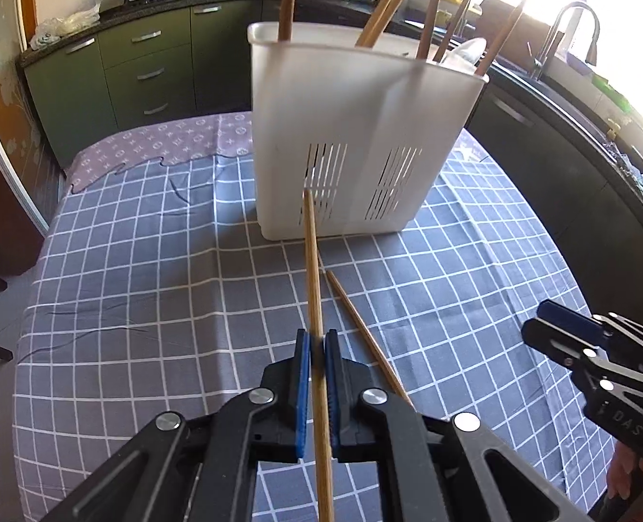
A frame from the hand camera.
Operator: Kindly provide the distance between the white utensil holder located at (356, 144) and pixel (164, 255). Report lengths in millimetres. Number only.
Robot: 170
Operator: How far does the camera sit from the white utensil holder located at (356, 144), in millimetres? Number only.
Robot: 170
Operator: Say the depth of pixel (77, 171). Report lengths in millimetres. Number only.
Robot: 262
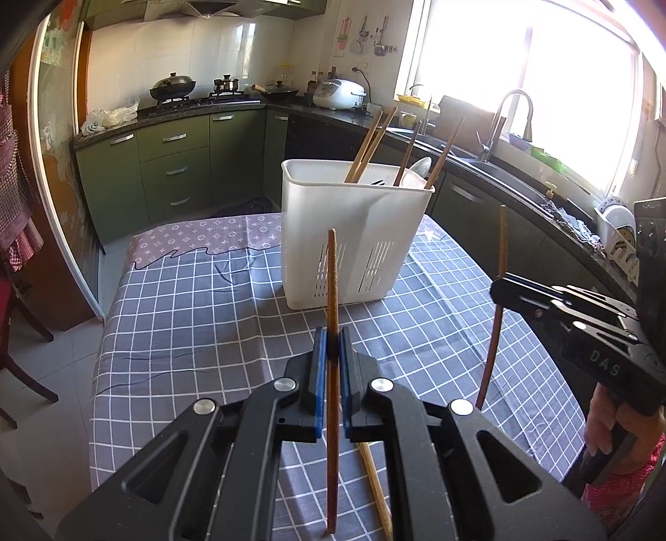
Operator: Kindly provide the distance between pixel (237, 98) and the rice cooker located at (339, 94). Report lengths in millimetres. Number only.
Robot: 734
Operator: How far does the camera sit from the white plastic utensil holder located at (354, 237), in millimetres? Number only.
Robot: 240
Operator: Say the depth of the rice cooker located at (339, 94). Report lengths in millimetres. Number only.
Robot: 1277
